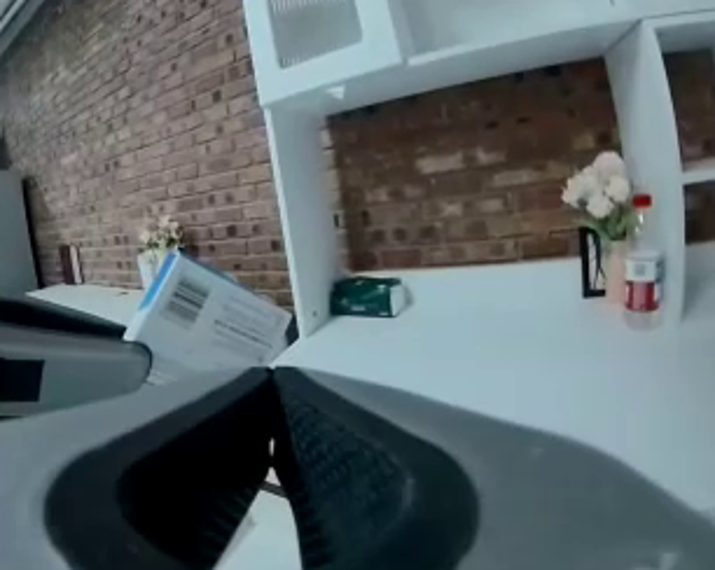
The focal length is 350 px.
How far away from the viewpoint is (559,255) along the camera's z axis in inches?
34.03

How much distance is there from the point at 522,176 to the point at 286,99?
0.596 m

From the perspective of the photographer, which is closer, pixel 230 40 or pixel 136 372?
pixel 136 372

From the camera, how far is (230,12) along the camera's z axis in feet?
2.873

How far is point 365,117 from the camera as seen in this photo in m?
0.884

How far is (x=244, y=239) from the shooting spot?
45.10 inches

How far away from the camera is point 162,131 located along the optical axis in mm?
1113

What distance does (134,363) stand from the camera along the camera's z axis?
147 mm

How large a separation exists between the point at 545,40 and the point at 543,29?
3.9cm

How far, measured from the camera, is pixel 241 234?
114.1cm

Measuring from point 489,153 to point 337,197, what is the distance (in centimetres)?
42.4

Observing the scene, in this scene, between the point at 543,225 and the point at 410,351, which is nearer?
the point at 410,351

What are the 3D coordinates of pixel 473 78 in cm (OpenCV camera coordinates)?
(28.0, -43.9, 69.9)

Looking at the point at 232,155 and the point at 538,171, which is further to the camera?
the point at 232,155

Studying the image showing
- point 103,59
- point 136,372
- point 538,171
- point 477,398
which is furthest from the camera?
point 103,59

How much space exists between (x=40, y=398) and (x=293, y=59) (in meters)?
0.687

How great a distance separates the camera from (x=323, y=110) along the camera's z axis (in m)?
0.802

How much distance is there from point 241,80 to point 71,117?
1152 mm

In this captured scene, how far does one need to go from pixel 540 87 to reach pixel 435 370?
68.0 cm

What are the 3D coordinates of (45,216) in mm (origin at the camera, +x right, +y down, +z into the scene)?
(-1868, -315, 1573)

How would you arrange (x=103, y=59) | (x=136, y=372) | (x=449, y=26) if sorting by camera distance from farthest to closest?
1. (x=103, y=59)
2. (x=449, y=26)
3. (x=136, y=372)

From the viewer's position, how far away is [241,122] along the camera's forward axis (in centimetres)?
100.4

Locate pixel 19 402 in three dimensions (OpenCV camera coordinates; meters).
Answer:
(-0.129, 0.058, 0.103)
